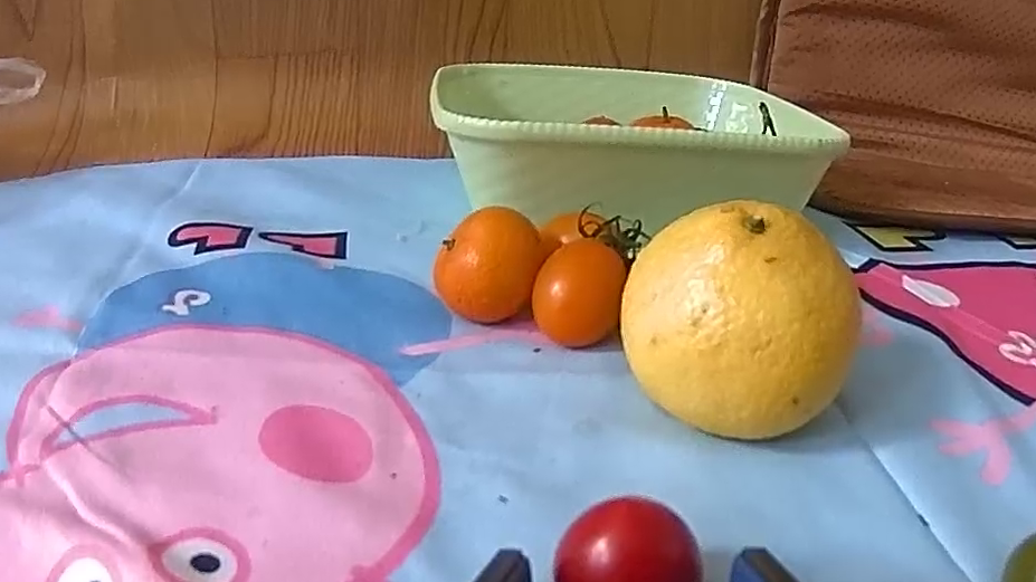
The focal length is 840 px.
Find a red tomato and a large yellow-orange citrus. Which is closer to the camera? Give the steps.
Red tomato: at (625, 563), depth ≈ 15.0 cm
Large yellow-orange citrus: at (737, 301), depth ≈ 20.3 cm
Compare the depths: 15.0 < 20.3
Answer: red tomato
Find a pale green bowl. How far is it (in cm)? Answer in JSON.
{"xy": [525, 150], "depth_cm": 28.8}
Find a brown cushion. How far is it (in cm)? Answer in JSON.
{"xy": [991, 34], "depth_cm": 50.0}
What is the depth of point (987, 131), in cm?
53.6
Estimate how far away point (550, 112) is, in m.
0.43
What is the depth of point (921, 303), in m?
0.31
